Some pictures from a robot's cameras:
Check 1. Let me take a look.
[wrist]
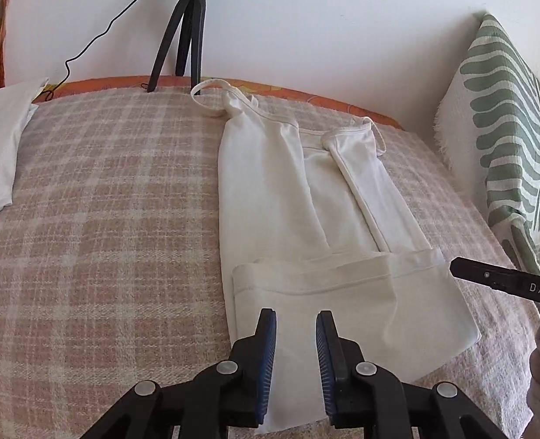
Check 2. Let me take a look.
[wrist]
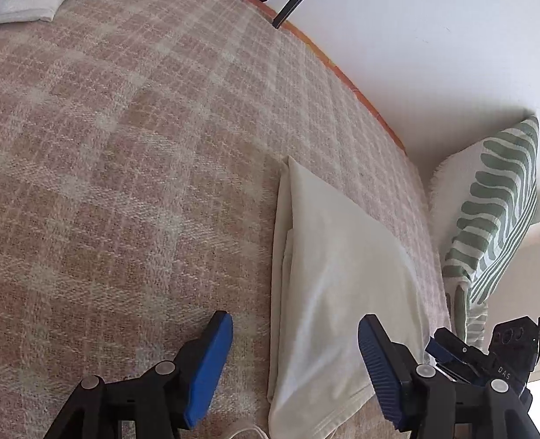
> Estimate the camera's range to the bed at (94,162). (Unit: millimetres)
I'd say 98mm.
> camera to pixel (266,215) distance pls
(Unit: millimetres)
I'd estimate 161mm.
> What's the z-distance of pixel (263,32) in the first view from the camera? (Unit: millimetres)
It's roughly 385mm from the lens.
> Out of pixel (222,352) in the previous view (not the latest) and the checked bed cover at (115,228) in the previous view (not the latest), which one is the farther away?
The checked bed cover at (115,228) in the previous view (not the latest), it's more distant.
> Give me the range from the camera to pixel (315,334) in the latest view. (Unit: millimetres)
That's 134mm.
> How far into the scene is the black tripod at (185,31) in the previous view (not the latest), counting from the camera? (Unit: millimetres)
It's about 326mm away.
